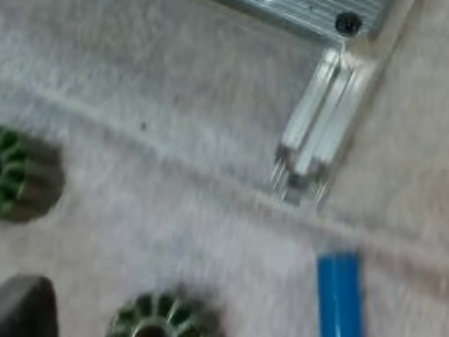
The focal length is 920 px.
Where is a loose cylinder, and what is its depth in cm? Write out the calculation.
Location: (340, 330)
Edges: (320, 334), (362, 332)
Size in pixels = √((362 − 320)² + (334 − 332)²) = 42 px
Real size ≈ 1.8 cm
Distance = focal length × real size ÷ size in pixels = 920 × 1.8 ÷ 42 = 39.4 cm
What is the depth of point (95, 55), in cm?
43.3
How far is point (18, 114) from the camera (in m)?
0.433
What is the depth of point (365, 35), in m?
0.358
